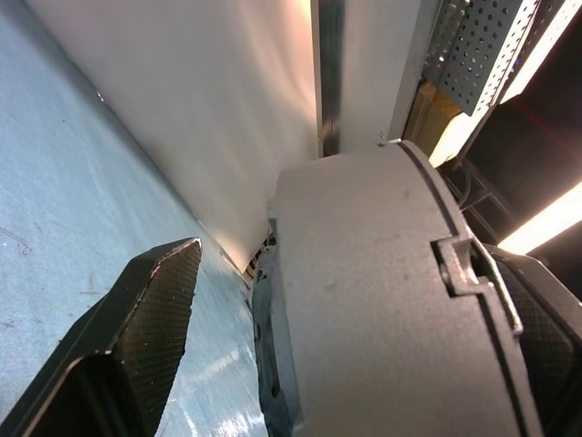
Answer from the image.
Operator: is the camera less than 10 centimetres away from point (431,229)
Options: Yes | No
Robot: Yes
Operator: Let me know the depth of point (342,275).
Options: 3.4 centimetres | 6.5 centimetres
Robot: 6.5 centimetres
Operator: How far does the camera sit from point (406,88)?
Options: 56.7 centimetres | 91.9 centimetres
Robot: 56.7 centimetres
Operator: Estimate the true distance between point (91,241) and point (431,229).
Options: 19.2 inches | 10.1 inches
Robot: 10.1 inches
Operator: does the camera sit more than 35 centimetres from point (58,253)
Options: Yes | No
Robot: No
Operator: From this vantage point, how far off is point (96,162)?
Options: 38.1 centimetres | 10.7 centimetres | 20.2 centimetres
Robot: 38.1 centimetres
